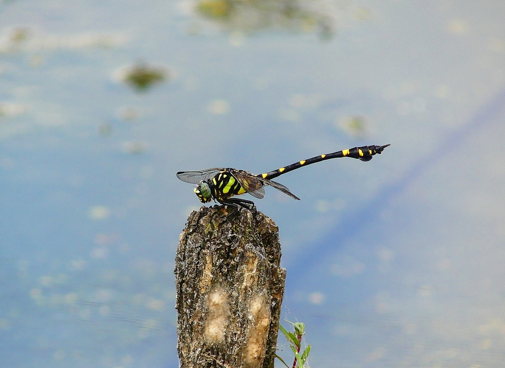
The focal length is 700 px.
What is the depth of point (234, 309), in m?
0.233
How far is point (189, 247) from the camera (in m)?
0.237
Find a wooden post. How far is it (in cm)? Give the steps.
Pixel: (229, 290)
Endpoints: (223, 207), (226, 367)
Span in the image = sqrt((226 - 223)^2 + (367 - 207)^2) = 160 px
Physical span ≈ 5.4 cm
Distance from the camera = focal length * physical span / span in the image = 700 * 5.4 / 160 = 23.6 cm
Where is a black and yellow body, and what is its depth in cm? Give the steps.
Pixel: (255, 183)
Endpoints: (195, 191), (388, 144)
Span in the image = sqrt((388 - 195)^2 + (191 - 144)^2) = 199 px
Physical span ≈ 7.1 cm
Distance from the camera = focal length * physical span / span in the image = 700 * 7.1 / 199 = 25.0 cm
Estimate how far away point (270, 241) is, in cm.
24.3
